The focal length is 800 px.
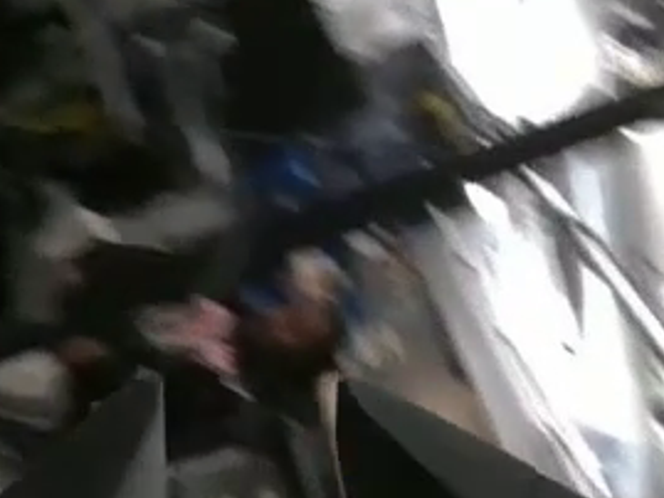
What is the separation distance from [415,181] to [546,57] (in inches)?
146.96

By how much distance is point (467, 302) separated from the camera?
4690 mm

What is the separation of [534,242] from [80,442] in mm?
4549

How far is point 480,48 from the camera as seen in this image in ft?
14.509

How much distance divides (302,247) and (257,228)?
0.039 m

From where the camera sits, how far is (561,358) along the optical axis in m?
4.511

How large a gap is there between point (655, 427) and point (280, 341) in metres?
2.941

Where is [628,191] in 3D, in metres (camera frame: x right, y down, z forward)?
(1.355, -0.270, 4.105)

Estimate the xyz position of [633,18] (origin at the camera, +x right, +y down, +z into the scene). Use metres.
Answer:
(1.274, -1.002, 3.806)

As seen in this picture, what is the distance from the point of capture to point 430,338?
4.506 m

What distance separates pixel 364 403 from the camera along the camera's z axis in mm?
97

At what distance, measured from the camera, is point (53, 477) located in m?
0.071

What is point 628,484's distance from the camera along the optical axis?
4.459m

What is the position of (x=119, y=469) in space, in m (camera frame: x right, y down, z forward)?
(-0.020, 0.021, 0.074)

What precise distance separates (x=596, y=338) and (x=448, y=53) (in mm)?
1682

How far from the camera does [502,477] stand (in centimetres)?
7.8

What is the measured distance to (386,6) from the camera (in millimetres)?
4462
